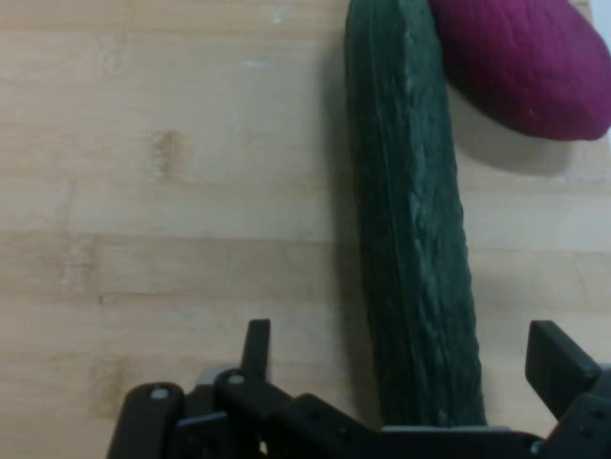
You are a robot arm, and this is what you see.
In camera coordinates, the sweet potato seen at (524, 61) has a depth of 217 millimeters.
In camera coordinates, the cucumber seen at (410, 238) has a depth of 196 millimeters.
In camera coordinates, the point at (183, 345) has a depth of 224 millimeters.
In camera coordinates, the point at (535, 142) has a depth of 245 millimeters.
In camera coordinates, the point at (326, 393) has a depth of 219 millimeters.
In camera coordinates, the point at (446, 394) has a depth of 184 millimeters.
